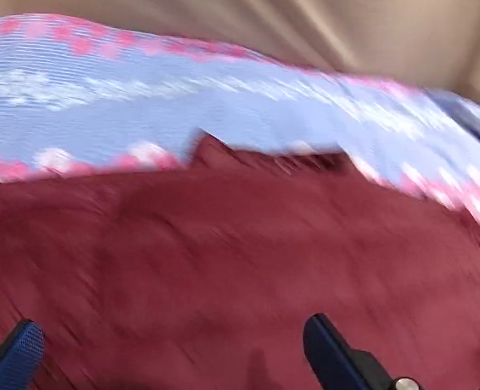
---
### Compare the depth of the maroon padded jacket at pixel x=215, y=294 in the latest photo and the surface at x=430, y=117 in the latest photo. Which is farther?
the surface at x=430, y=117 in the latest photo

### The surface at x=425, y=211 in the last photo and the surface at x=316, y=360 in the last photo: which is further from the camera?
the surface at x=425, y=211 in the last photo

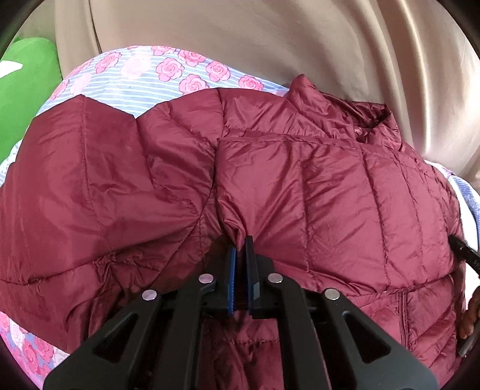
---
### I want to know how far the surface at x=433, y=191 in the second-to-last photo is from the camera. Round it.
approximately 0.46 m

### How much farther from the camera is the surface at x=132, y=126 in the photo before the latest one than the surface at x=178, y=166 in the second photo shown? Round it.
0.25 m

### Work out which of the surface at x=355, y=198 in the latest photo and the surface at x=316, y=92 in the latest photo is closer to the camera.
the surface at x=355, y=198 in the latest photo

